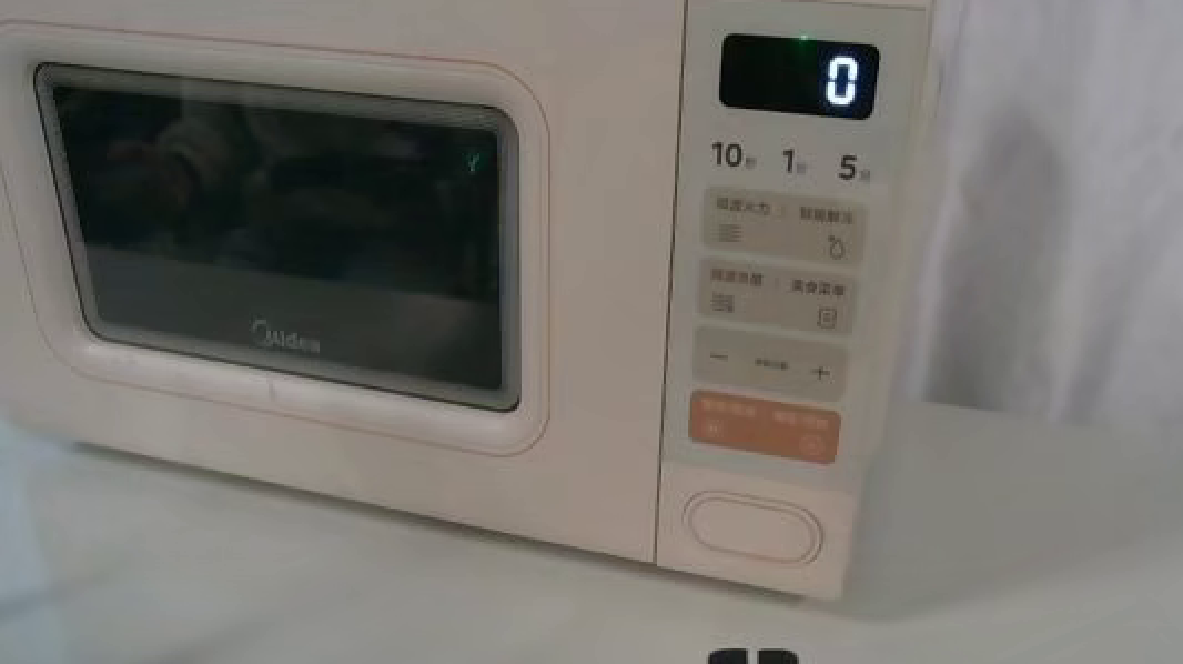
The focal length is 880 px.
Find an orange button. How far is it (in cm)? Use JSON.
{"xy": [764, 429], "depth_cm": 34.0}
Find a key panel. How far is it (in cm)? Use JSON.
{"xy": [773, 312], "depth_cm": 32.1}
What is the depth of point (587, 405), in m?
0.356
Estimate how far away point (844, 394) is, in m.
0.327
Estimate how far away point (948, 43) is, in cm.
59.4
